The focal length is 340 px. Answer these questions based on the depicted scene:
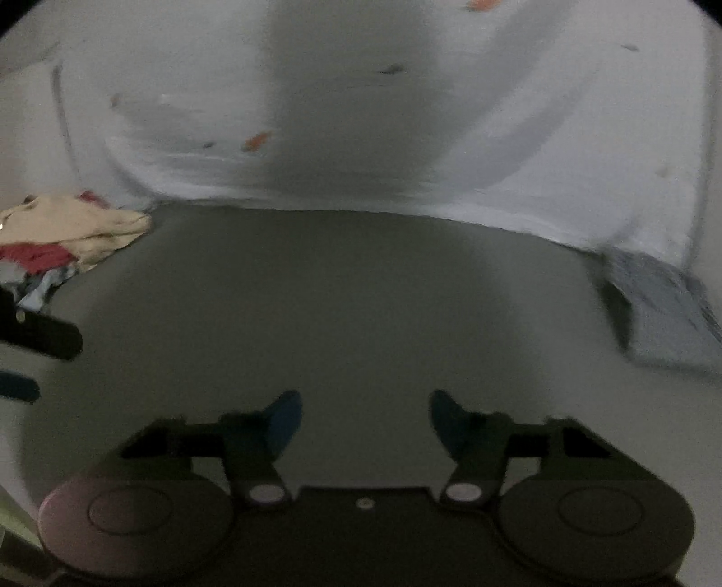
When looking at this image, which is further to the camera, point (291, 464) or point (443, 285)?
point (443, 285)

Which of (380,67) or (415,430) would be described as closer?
(415,430)

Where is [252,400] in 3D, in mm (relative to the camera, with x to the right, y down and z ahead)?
(-107, 85, 294)

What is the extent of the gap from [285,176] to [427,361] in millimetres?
452

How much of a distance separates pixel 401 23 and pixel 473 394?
1.741 ft

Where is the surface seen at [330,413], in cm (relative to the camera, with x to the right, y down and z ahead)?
(-3.2, 9.2, 28.7)

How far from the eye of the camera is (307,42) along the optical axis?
416mm

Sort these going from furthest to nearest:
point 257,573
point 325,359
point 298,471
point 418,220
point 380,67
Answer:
point 418,220, point 380,67, point 325,359, point 298,471, point 257,573

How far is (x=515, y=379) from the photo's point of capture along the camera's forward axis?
0.317 meters

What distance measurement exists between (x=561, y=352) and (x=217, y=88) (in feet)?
2.318

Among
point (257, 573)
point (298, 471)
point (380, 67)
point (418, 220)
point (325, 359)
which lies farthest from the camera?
point (418, 220)

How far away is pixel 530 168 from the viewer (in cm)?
50.4

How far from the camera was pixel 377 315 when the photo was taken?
0.390 metres

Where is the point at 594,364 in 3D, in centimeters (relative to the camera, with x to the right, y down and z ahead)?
(27.4, 6.5, 33.0)

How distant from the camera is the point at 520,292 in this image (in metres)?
0.436

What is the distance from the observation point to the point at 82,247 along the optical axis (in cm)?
46.7

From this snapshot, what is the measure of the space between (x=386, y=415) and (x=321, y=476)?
80 millimetres

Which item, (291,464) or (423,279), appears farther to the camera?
(423,279)

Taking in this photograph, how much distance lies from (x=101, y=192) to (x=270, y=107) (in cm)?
61.1

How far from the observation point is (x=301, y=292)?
0.421m

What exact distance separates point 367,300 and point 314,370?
0.124m

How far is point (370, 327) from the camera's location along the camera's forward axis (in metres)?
0.375

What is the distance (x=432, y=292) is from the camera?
1.403ft
